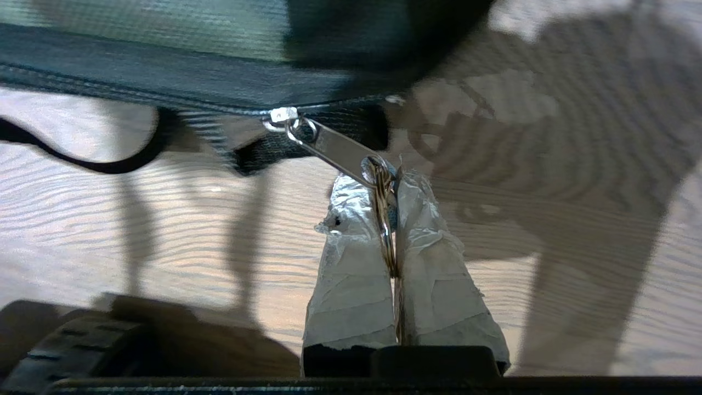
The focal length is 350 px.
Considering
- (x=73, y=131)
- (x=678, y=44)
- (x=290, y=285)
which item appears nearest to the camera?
(x=678, y=44)

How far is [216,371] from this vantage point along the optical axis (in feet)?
1.247

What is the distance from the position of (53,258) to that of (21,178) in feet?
0.265

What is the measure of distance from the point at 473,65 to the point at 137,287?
34.0 cm

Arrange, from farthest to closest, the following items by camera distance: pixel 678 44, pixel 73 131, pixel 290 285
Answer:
pixel 290 285 > pixel 73 131 > pixel 678 44

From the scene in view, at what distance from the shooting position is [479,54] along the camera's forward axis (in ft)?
0.726

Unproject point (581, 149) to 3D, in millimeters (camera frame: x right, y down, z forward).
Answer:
(159, -34, 247)

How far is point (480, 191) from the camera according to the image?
268 millimetres

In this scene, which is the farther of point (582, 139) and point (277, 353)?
point (277, 353)

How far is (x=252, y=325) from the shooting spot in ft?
1.137

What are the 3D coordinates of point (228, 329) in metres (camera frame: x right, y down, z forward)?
(-0.123, 0.130, 0.351)

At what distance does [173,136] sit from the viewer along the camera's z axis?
258 millimetres

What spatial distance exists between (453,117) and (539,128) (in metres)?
0.059

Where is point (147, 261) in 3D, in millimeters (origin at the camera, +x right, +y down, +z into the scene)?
(-183, 56, 316)

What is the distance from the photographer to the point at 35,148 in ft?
0.880

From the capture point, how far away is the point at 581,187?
0.858 feet

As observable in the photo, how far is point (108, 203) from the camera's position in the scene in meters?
0.289

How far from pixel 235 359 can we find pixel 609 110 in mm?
394

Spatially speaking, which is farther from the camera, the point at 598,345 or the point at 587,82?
the point at 598,345

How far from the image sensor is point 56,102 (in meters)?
0.253

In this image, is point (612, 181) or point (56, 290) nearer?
point (612, 181)

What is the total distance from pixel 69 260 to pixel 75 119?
142 mm

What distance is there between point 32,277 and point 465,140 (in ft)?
1.330
